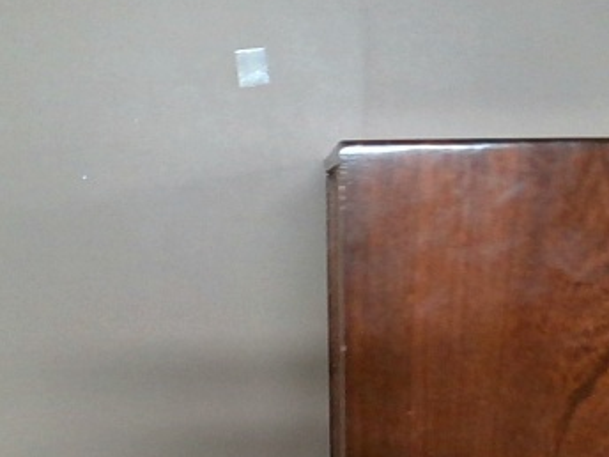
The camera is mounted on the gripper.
From the lens, the surface at (x=452, y=275) is about 37.7 centimetres away.
From the lens, the surface at (x=248, y=261) is about 58.7 centimetres away.
From the lens, the surface at (x=565, y=229) is about 37.7 centimetres away.
From the lens, the surface at (x=555, y=16) is about 58.0 centimetres away.
From the lens, the surface at (x=91, y=238) is about 58.4 centimetres away.
From the lens, the surface at (x=190, y=11) is about 57.5 centimetres away.
Seen from the camera, the surface at (x=112, y=385) lies at a depth of 59.1 centimetres.
